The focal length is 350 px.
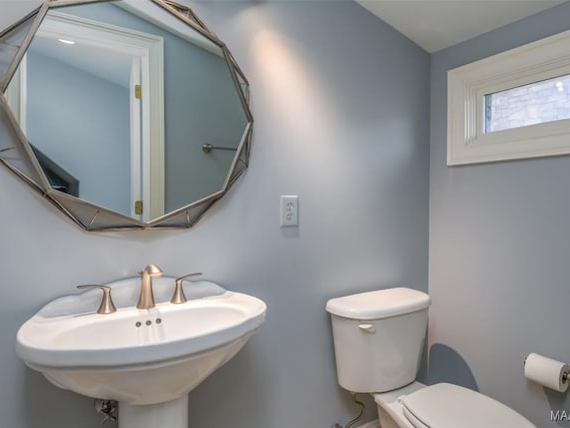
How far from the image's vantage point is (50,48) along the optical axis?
1020mm

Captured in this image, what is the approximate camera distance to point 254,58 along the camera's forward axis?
4.43 ft

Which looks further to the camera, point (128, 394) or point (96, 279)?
point (96, 279)

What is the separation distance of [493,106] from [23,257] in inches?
77.3

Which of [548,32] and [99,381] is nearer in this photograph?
[99,381]

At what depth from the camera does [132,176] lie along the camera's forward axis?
1.14 m

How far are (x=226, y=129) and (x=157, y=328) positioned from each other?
0.70 metres

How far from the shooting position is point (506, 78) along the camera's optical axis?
1571 mm

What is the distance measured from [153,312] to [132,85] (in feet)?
2.33

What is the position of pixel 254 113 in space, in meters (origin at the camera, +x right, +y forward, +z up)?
(-0.11, 1.35, 0.38)

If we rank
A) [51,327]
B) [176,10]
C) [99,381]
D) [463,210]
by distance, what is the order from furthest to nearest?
[463,210]
[176,10]
[51,327]
[99,381]

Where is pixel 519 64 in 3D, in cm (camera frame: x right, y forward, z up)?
(102, 152, 65)

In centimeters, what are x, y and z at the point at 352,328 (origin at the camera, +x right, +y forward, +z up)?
(27, 142, -46)

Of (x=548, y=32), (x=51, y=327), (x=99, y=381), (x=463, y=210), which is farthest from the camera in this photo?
(x=463, y=210)

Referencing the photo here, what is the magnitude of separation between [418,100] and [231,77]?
1047 millimetres

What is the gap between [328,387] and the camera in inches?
60.7

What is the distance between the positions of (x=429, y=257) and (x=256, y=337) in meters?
1.06

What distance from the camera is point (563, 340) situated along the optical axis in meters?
1.37

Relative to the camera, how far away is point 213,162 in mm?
1266

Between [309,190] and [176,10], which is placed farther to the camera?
[309,190]

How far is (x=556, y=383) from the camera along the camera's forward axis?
1.29 metres

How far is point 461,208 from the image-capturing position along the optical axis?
1743mm

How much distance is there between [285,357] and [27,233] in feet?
3.24
